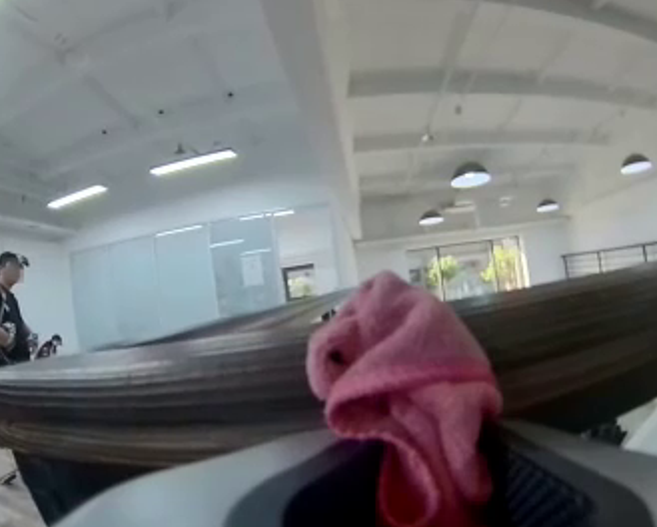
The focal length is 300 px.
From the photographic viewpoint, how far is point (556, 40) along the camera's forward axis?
8.009ft

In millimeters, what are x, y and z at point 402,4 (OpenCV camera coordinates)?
(549, -2609, 2399)

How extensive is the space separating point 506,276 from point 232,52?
6.40 meters

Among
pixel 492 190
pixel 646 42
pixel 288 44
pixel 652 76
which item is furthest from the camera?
pixel 492 190

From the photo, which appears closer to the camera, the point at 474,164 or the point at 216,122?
the point at 474,164

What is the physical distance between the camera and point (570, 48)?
2488 millimetres

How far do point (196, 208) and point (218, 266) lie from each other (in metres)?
1.05

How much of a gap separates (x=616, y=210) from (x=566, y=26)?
4.53m

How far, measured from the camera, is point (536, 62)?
2.92 metres

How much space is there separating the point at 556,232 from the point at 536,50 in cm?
434.0

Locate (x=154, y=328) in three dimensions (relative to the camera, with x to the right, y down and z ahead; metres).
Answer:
(-2.937, 1.041, 4.944)

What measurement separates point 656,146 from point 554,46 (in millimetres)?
3265

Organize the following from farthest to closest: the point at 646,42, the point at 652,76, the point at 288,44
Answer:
the point at 652,76 → the point at 646,42 → the point at 288,44

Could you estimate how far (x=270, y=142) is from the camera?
4.94 m

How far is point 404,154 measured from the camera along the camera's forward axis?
5515mm

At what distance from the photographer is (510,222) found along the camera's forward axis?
224.30 inches

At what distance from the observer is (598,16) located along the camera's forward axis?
1798 mm

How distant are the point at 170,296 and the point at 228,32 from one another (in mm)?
3884

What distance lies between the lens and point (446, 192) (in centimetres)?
637.3

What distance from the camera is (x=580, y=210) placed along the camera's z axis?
17.297 feet

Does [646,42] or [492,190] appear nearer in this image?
[646,42]

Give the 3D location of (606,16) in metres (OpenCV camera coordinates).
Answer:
(2.795, -2.895, 1.772)

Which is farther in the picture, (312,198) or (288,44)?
(312,198)
